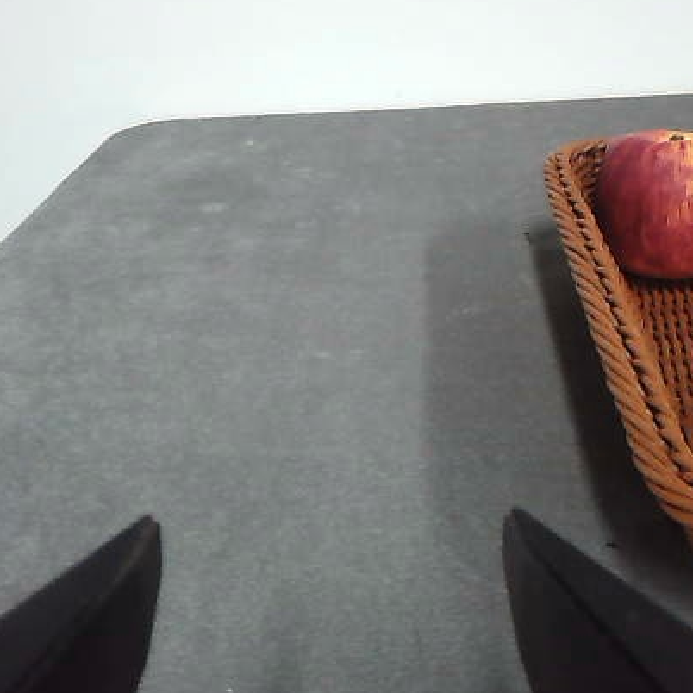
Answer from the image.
The lateral offset of the red-yellow apple at pixel column 674, row 202 from the gripper fingertips is one hundred fifty-one millimetres right.
The straight-line distance between the gripper tips and the brown wicker basket at pixel column 652, row 431 is one hundred thirty-three millimetres.
Along the tool axis, the red-yellow apple at pixel column 674, row 202 sits beyond the tool tip by two hundred forty-nine millimetres.
